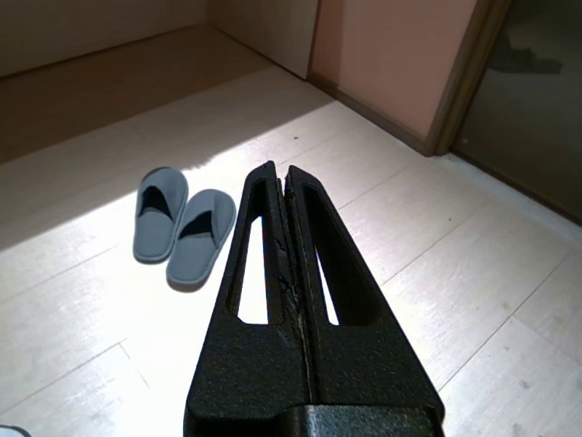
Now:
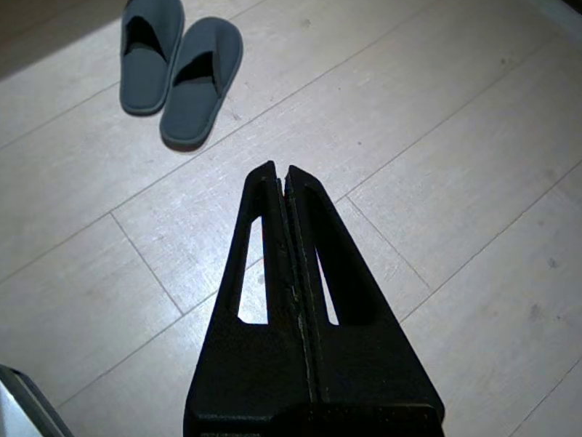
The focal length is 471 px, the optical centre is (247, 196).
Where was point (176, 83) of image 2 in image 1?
[181, 237]
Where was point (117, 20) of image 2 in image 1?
[132, 192]
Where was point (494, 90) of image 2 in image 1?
[446, 240]
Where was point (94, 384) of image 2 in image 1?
out of view
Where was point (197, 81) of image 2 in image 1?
[199, 235]
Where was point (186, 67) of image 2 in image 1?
[189, 224]
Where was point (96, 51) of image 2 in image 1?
[113, 215]
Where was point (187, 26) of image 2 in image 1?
[190, 196]
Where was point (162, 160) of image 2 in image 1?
[167, 298]
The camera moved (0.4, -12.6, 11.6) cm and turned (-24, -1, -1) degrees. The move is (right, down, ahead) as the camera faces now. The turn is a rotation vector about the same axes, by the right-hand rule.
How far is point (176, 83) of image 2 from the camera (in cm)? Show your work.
In image 1: (181, 237)
Lens distortion: small
Corrected for the turn = (181, 237) rotated by (24, 1, 1) degrees = (187, 33)
Parallax in y = 33 - 83 = -50 px
Pixels from centre = 33 - 196 = -163 px
Depth = (focal length · move down - pixels from centre · move ahead) / parallax = (471 · (-12.6) - (-163) · 11.6) / (-50) = (-5934.6 - (-1890.8)) / (-50) = -4043.8 / (-50) = 80.9 cm
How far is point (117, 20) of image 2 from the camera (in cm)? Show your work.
In image 1: (132, 192)
Lens distortion: small
Corrected for the turn = (132, 192) rotated by (24, 1, 1) degrees = (132, -20)
Parallax in y = -20 - 20 = -40 px
Pixels from centre = -20 - 196 = -216 px
Depth = (focal length · move down - pixels from centre · move ahead) / parallax = (471 · (-12.6) - (-216) · 11.6) / (-40) = (-5934.6 - (-2505.6)) / (-40) = -3429 / (-40) = 85.7 cm
